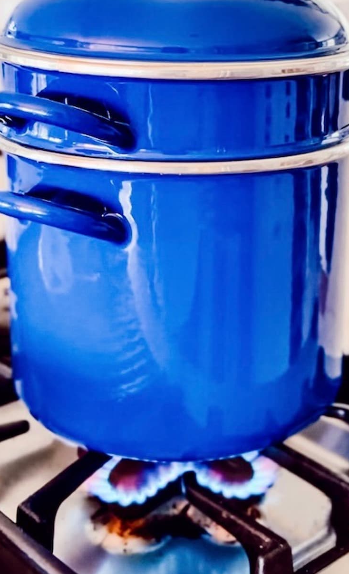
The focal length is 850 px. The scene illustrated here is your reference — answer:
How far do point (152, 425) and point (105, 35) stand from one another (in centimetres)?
20

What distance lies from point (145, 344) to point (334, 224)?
0.12m

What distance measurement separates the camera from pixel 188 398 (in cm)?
44

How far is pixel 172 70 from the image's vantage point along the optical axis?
0.38 meters

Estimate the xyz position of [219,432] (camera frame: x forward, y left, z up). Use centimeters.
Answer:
(45, -2, -8)

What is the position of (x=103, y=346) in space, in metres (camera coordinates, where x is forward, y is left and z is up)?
(0.44, 0.04, -0.03)

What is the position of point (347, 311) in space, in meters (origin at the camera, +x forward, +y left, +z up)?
(0.76, -0.15, -0.02)

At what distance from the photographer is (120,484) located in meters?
0.50

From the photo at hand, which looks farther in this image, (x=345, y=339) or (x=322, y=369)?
(x=345, y=339)

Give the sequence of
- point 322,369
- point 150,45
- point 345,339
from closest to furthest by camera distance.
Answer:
point 150,45
point 322,369
point 345,339

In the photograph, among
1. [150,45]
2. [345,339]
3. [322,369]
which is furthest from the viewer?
[345,339]

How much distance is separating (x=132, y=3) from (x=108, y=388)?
0.19 metres

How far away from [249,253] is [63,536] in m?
0.19

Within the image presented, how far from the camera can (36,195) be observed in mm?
438

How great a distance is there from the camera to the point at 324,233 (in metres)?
0.46

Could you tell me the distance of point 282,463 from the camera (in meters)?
0.49

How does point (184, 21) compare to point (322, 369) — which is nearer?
point (184, 21)

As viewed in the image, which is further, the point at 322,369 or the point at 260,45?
the point at 322,369

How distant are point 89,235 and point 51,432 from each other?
192 millimetres

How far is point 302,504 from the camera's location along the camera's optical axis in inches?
20.0

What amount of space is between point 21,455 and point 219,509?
173 mm

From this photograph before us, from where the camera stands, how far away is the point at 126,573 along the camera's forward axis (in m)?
0.45

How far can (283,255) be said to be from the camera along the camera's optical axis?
433 millimetres
